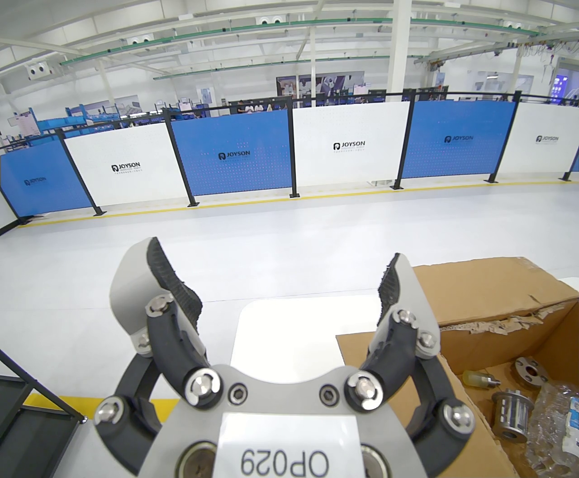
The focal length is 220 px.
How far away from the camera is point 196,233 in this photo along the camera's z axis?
2.255 meters

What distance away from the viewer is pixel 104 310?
1.477 metres

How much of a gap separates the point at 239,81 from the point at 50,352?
10.107 metres

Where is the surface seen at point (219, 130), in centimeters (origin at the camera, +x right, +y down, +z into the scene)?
(-73.6, -137.2, 255.9)

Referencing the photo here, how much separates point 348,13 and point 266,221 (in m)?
7.929

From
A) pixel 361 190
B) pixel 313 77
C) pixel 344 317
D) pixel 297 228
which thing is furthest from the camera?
pixel 313 77

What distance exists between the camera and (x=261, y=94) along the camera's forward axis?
863.1 cm

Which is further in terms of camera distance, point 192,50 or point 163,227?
point 192,50

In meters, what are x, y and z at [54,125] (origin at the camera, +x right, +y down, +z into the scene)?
(-6.462, -3.398, 5.584)

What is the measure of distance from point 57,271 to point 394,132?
3918 millimetres

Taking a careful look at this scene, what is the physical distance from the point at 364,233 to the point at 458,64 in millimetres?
11645

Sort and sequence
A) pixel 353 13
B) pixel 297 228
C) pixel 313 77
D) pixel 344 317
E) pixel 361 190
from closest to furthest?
pixel 344 317 < pixel 297 228 < pixel 361 190 < pixel 353 13 < pixel 313 77

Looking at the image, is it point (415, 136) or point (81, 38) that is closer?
point (415, 136)

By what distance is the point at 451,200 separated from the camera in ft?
8.612

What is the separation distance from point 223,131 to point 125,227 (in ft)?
5.359

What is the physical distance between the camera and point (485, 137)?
2.653 meters

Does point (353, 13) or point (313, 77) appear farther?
point (313, 77)

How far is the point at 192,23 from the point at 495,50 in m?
10.859

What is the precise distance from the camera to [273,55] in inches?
311.22

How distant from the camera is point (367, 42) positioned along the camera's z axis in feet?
25.252

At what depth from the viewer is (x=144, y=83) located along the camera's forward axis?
318.92 inches

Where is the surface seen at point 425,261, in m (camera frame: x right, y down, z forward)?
(1.132, 0.128, 1.659)

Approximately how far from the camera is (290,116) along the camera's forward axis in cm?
250.0
